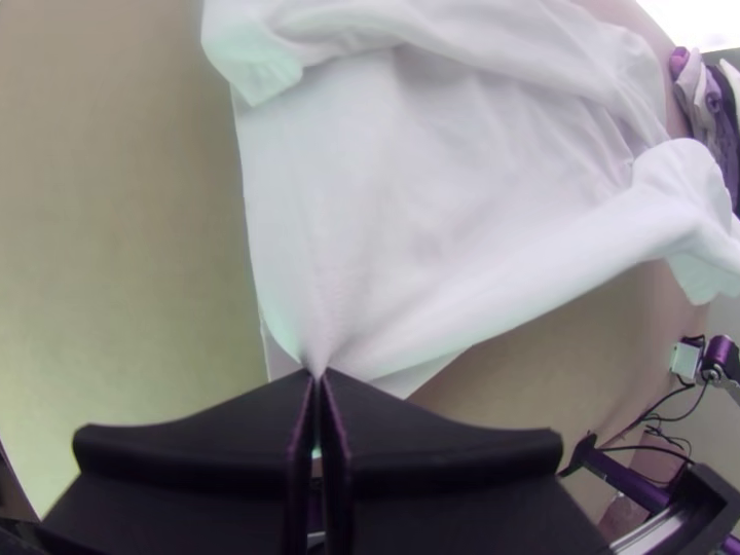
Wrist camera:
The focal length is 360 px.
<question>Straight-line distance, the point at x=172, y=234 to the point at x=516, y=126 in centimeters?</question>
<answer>25.4</answer>
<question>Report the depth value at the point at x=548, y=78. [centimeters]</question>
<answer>24.2</answer>
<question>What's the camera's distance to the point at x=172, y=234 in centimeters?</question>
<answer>18.0</answer>
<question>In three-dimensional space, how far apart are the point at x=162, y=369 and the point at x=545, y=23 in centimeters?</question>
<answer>41.8</answer>
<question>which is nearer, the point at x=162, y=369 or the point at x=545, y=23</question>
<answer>point at x=162, y=369</answer>
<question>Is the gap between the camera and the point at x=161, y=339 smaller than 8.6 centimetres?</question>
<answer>No.</answer>
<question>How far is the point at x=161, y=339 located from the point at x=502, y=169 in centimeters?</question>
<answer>25.4</answer>
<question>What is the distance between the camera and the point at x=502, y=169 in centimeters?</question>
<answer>23.6</answer>
